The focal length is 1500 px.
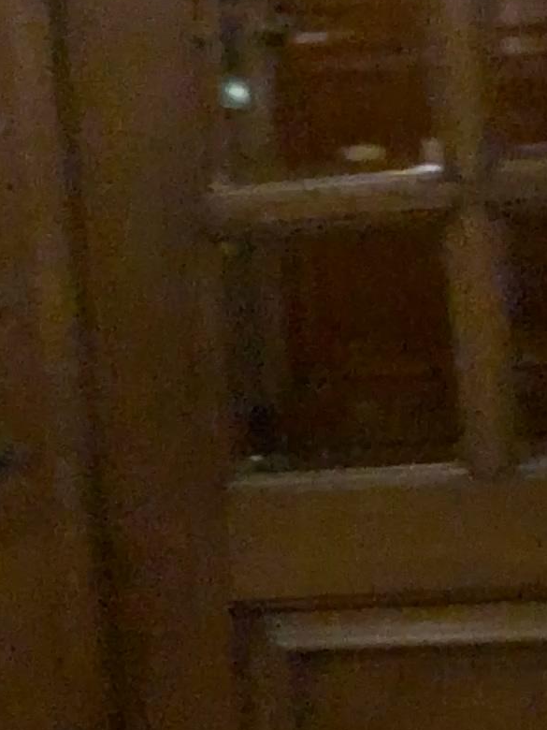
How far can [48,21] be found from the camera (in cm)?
194

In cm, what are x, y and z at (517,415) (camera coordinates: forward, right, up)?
(191, 31, -6)

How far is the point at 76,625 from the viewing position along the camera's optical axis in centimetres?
200

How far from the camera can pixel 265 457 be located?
2006mm

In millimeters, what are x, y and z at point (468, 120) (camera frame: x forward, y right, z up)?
(1832, 241, 301)

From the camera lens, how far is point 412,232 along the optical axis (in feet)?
6.29

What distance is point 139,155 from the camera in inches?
75.4

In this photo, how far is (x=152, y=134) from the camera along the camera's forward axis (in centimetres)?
192

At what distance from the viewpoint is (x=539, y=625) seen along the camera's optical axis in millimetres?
1923

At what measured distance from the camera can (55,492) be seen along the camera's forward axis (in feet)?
6.60

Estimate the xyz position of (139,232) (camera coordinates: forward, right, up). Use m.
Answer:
(1.92, -0.17, 0.17)

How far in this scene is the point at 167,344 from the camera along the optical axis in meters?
1.96
